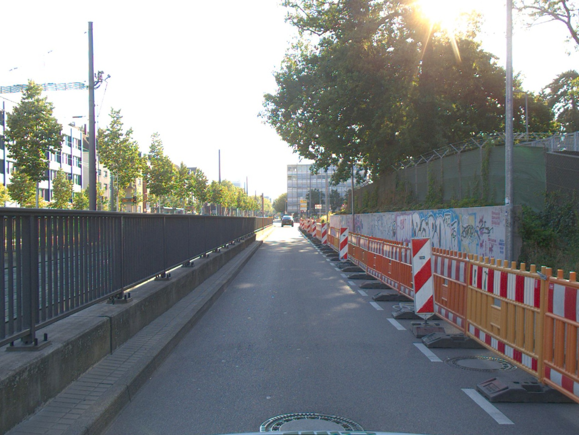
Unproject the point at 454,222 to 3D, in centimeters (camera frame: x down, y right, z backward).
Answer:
(15, 484, -1706)

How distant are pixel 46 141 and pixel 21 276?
1760cm

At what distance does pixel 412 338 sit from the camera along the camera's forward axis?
7.84 metres

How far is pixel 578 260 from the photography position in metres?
11.4

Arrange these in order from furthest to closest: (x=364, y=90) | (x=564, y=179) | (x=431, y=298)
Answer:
(x=364, y=90) → (x=564, y=179) → (x=431, y=298)

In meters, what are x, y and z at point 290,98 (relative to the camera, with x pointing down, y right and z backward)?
(-8.91, 0.07, -45.85)

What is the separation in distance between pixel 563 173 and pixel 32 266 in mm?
12397

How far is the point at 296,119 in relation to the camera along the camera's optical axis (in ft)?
150

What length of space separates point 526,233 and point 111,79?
20.5 meters

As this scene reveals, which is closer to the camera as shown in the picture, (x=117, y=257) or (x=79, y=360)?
(x=79, y=360)

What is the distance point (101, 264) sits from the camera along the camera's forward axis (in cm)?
614

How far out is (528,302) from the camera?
559 centimetres

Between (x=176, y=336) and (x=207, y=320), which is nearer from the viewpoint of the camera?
(x=176, y=336)

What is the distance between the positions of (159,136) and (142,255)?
34061 millimetres

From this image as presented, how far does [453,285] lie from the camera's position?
324 inches

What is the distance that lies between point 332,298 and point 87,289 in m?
6.80

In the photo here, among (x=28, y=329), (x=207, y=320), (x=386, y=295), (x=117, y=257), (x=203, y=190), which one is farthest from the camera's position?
(x=203, y=190)

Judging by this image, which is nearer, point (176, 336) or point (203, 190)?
point (176, 336)

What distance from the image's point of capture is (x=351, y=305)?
35.8ft

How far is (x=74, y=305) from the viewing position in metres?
5.29

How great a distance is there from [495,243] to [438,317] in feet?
17.1

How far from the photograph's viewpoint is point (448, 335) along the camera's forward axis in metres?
7.60

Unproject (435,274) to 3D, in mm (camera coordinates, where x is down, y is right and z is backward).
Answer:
(778, 2071, -8281)
